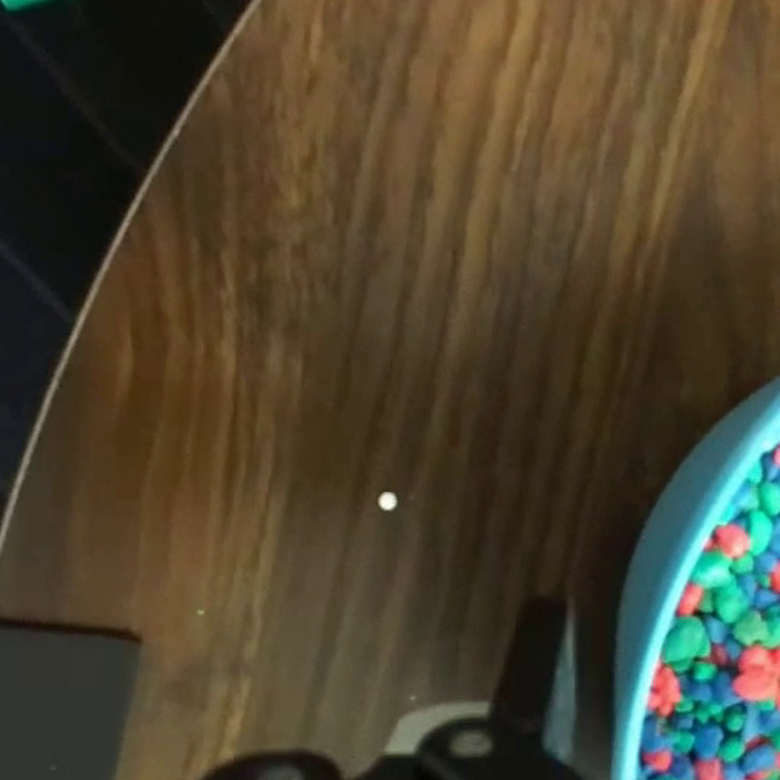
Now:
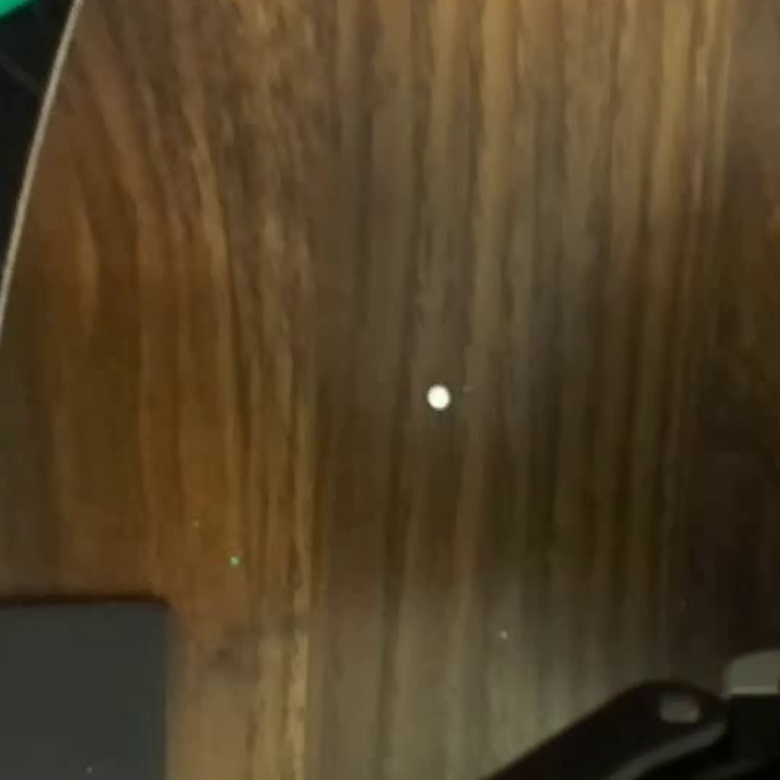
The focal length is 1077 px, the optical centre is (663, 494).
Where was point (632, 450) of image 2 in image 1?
[542, 560]
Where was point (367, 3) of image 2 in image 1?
[379, 194]
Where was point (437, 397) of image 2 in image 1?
[386, 501]
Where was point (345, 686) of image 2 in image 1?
[274, 726]
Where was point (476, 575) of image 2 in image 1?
[397, 647]
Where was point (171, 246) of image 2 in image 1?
[192, 361]
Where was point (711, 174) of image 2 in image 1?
[639, 348]
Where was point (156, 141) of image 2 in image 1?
[195, 282]
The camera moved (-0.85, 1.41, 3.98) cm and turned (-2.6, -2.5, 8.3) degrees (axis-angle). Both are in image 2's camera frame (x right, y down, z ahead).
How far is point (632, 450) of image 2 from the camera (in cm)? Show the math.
Match in image 1: (542, 560)
Lens distortion: small
Without the rotation = (542, 560) rotated by (2.6, 2.5, -8.3) degrees = (597, 524)
Parallax in y = 524 − 450 = 74 px
Pixels from centre = 524 − 494 = 30 px
Depth = (focal length × move down − pixels from centre × move ahead) / parallax = (1077 × 1.41 − 30 × 3.98) / 74 = (1518.57 − 119.4) / 74 = 1399.17 / 74 = 18.9 cm
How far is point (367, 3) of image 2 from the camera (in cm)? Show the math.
Match in image 1: (379, 194)
Lens distortion: small
Without the rotation = (379, 194) rotated by (2.6, 2.5, -8.3) degrees = (382, 186)
Parallax in y = 186 − 3 = 183 px
Pixels from centre = 186 − 494 = -308 px
Depth = (focal length × move down − pixels from centre × move ahead) / parallax = (1077 × 1.41 − (-308) × 3.98) / 183 = (1518.57 − (-1225.84)) / 183 = 2744.41 / 183 = 15.0 cm
